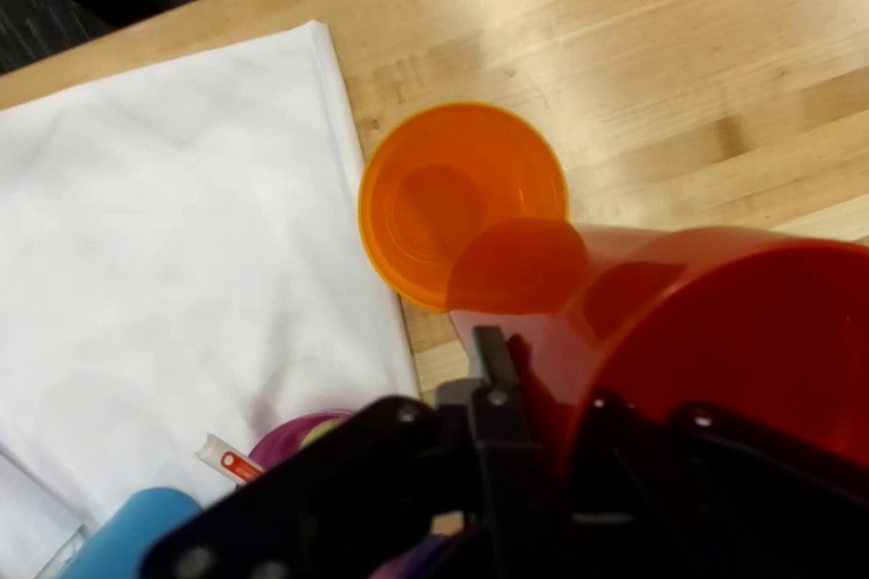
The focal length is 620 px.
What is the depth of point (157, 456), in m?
0.425
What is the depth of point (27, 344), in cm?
41.1
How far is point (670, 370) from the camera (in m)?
0.193
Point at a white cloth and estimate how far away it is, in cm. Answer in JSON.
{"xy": [113, 255], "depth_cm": 40.5}
